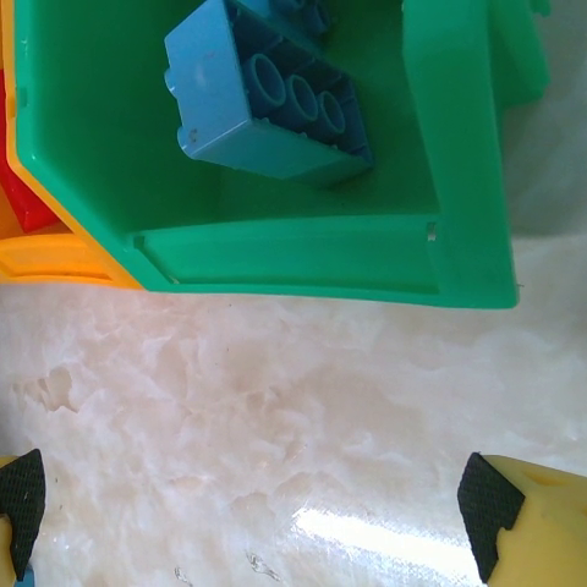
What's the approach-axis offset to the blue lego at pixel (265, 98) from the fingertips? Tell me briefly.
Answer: Estimated 0.049 m.
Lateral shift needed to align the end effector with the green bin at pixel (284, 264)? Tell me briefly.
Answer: 0.010 m to the right, approximately.
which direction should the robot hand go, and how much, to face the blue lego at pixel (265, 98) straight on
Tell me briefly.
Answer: The offset is 0.004 m to the right and 0.066 m up.
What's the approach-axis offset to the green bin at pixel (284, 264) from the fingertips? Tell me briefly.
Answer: That'd be 0.054 m.
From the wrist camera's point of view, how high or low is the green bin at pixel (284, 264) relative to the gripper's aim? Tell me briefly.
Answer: Roughly 0.023 m up.
